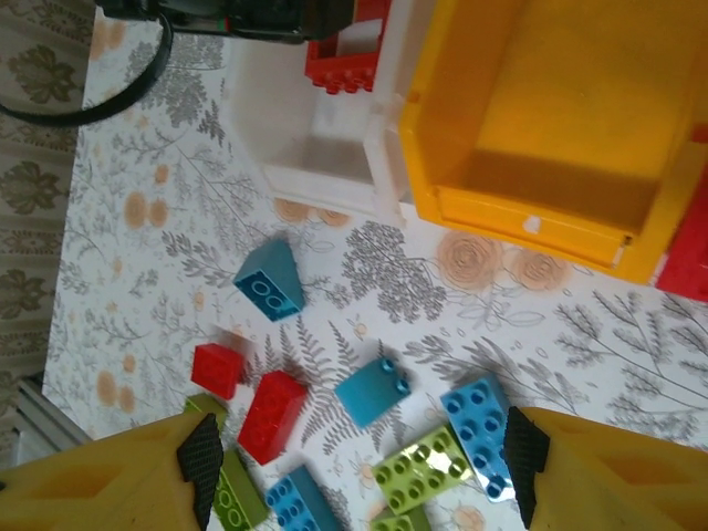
how far the lime green lego located at [428, 467] from gripper fingers
I need it in inches.
around 7.5 inches

Must the jaws be moved left so they line up with the blue brick located at [374, 387]? Return a boolean.
false

Depth reading at the red lego located at [279, 398]? I need it in inches.
around 12.5 inches

How far away does the blue brick located at [374, 387] sit from the point where this was shot? I need it in inches.
around 10.8 inches

How far is the blue lego located at [267, 277] displaced sideways from the gripper fingers? I need it in inches.
2.5 inches left

